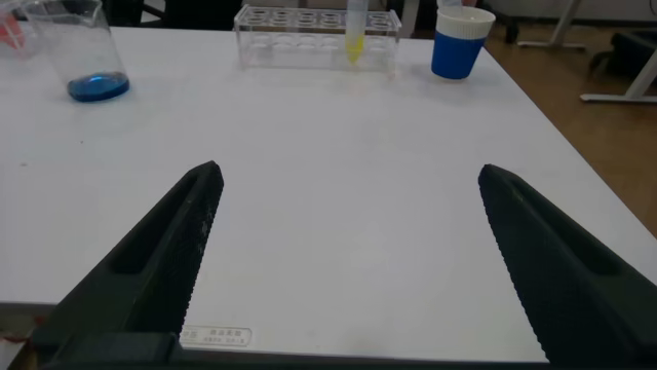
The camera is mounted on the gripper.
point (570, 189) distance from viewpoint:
13 in.
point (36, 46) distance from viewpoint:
21 in.
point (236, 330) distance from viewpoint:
9 in.
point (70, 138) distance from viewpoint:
15 in.
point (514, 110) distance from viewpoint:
18 in.
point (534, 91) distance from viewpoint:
82 in.
